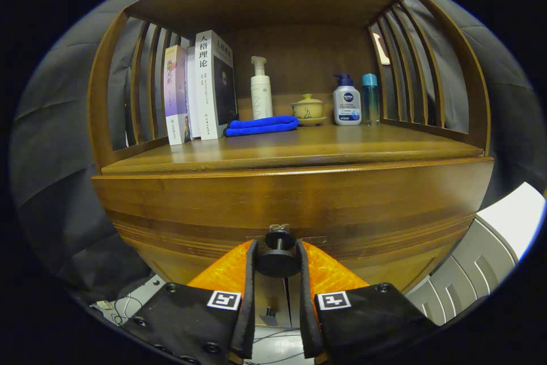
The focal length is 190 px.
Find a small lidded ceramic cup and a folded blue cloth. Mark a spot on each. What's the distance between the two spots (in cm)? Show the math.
Small lidded ceramic cup: pixel (308, 108), depth ≈ 37.6 cm
Folded blue cloth: pixel (261, 126), depth ≈ 32.8 cm
Gap across the image ≈ 11.4 cm
Depth gap = 37.6 - 32.8 = 4.8 cm
Distance = √(gap across the image² + depth gap²) = √(11.4² + 4.8²) = 12.4 cm
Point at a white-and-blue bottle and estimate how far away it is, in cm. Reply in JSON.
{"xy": [347, 101], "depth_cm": 36.6}
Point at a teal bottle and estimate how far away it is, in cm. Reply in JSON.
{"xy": [370, 97], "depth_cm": 35.8}
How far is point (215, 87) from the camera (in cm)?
30.8
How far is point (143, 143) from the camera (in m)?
0.28
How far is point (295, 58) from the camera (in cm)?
41.3
